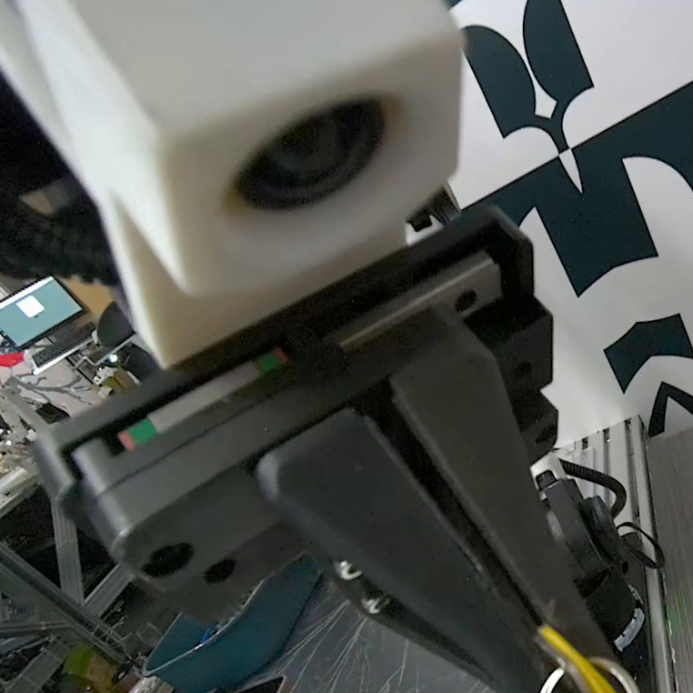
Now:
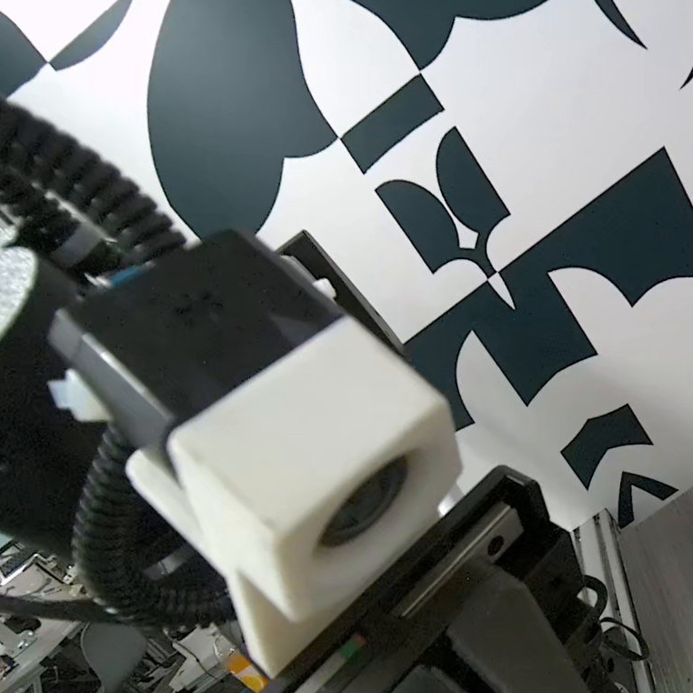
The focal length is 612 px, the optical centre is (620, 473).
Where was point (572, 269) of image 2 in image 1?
[648, 159]
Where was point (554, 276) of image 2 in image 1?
[628, 163]
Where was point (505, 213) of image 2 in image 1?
[588, 84]
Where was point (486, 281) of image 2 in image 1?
[556, 156]
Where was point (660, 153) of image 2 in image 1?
out of view
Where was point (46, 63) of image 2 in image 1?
out of view
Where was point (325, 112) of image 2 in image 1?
out of view
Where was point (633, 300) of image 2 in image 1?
out of view
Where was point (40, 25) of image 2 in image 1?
out of view
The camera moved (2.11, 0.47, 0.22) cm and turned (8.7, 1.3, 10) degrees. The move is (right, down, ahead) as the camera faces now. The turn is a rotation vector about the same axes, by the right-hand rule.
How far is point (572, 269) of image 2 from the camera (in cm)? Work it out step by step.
In image 1: (648, 159)
Lens distortion: small, but non-square pixels can throw off triangulation
Estimated depth ≈ 65.2 cm
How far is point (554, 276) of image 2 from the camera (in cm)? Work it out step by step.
In image 1: (628, 163)
Lens distortion: small, but non-square pixels can throw off triangulation
Estimated depth ≈ 65.2 cm
